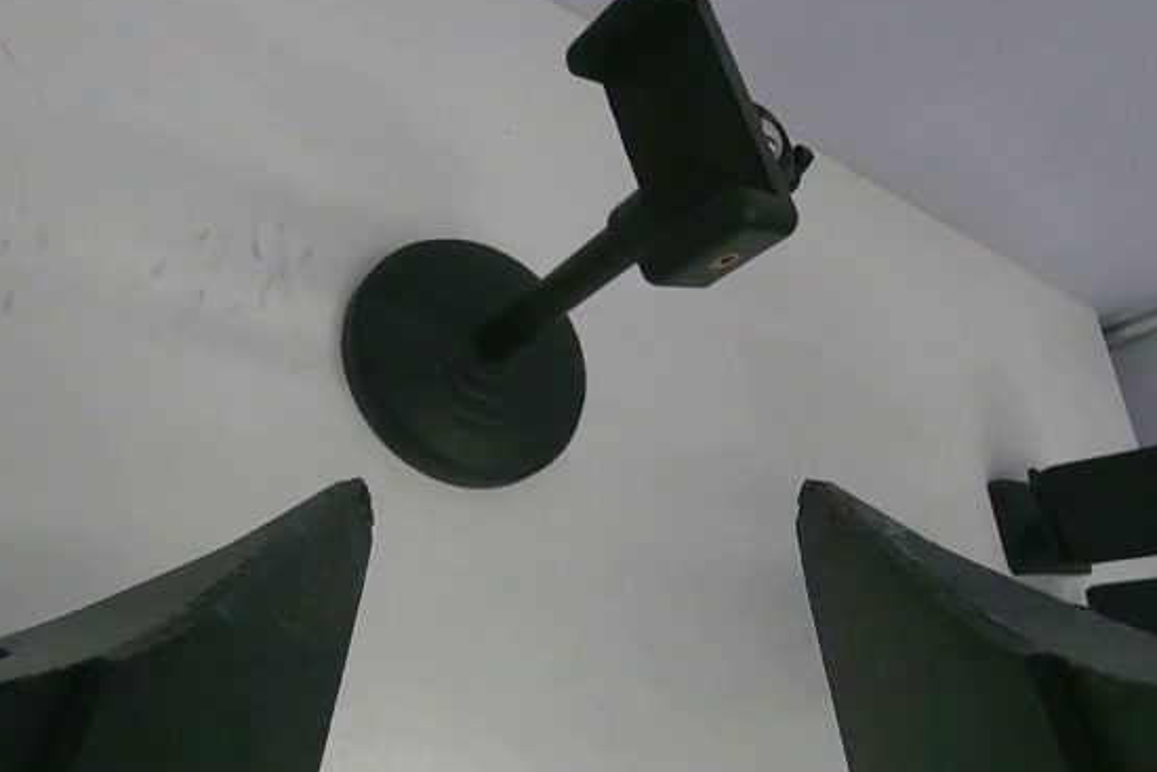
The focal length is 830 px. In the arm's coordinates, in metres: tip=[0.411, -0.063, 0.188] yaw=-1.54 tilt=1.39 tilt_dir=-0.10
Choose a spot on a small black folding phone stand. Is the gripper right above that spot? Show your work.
Small black folding phone stand: at (463, 354)
Going straight down, the gripper lands at: (273, 643)
Gap right in the image ≈ 0.051 m
Gap up in the image ≈ 0.120 m
Image right, in the arm's axes = (cos(yaw), sin(yaw)) = (cos(-1.54), sin(-1.54)) = (0.031, -1.000)
Image up, in the arm's axes = (-sin(yaw), cos(yaw)) = (1.000, 0.031)
Move = gap right × image right + gap up × image up = 0.051 × (0.031, -1.000) + 0.120 × (1.000, 0.031) = (0.122, -0.047) m
Target = tip + move = (0.411, -0.063) + (0.122, -0.047) = (0.533, -0.110) m
Length of the move = √(0.122² + (-0.047)²) = 0.131 m
Lined up (within 0.02 m)? 0.131 ≥ 0.02, so no
